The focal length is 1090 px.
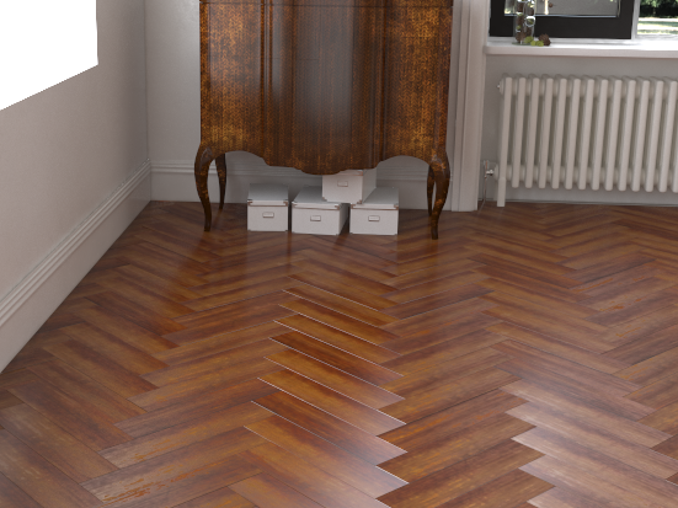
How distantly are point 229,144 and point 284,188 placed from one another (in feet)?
1.72

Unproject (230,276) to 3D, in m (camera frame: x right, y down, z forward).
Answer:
(-0.48, 0.10, 4.81)

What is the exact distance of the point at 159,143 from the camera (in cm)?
601

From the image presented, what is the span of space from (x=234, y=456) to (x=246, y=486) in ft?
0.58

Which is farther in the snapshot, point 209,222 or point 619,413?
point 209,222

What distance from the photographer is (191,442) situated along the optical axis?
3255 millimetres

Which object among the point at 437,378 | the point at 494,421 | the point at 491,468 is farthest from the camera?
the point at 437,378

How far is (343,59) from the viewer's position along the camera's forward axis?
515 cm

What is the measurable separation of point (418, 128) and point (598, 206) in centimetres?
146

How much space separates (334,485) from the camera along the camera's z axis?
119 inches

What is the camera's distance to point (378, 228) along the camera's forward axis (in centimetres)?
551

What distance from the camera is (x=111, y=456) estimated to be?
10.3ft

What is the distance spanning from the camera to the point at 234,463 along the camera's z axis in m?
3.14

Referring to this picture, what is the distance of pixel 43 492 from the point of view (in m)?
2.94

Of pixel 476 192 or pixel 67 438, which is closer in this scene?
pixel 67 438

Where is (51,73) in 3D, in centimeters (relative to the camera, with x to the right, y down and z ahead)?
(-122, -77, 457)

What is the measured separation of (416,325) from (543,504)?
139 cm

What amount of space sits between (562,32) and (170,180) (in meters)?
2.31

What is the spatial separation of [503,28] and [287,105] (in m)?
1.50

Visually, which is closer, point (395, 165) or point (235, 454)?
point (235, 454)

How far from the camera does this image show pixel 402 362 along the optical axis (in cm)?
390

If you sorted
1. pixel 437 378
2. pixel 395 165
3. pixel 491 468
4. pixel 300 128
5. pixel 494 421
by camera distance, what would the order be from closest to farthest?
pixel 491 468, pixel 494 421, pixel 437 378, pixel 300 128, pixel 395 165

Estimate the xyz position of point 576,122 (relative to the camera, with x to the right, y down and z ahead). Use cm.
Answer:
(130, -72, 601)
